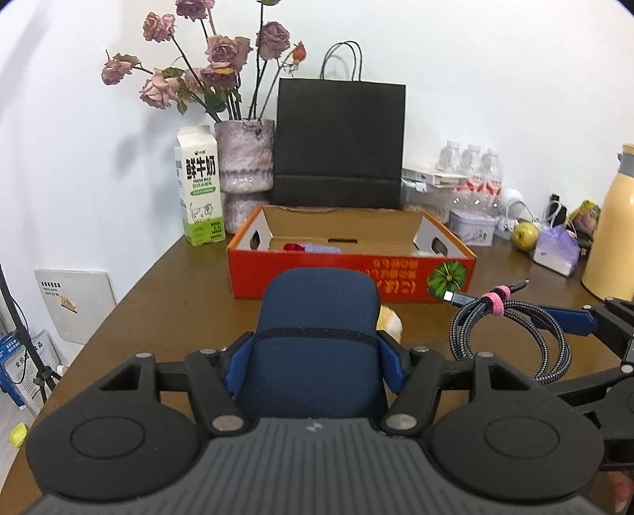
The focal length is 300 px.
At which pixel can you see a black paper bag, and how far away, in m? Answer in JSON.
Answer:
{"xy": [338, 143], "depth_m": 0.539}

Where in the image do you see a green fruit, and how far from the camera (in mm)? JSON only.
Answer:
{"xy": [524, 236], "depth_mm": 555}

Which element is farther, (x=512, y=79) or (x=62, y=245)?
(x=62, y=245)

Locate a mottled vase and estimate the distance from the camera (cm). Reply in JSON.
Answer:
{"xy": [244, 158], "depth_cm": 52.9}

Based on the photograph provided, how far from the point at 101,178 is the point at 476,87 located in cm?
102.7

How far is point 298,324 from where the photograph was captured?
0.449 feet

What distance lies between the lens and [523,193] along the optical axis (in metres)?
0.68

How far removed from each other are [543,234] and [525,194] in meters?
0.26

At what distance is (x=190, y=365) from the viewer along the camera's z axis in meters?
0.09

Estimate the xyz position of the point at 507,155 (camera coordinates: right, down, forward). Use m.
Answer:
(0.522, -0.297, 0.640)

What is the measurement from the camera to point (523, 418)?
5.0cm

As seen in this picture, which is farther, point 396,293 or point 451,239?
point 451,239

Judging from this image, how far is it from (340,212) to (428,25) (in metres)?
0.53

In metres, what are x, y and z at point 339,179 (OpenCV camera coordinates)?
(0.048, -0.167, 0.566)

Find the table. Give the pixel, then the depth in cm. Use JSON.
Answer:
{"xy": [166, 301], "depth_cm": 37.2}

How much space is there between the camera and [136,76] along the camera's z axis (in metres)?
0.54

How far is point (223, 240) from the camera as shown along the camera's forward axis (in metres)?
0.58

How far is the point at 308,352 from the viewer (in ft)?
0.40

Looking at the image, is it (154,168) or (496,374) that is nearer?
(496,374)

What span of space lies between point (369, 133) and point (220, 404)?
55.8 centimetres

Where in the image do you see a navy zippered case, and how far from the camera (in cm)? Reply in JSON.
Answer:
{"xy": [317, 340], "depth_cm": 12.7}

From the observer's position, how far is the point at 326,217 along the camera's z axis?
56.5 centimetres

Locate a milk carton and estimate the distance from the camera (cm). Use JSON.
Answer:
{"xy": [201, 186], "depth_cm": 51.6}
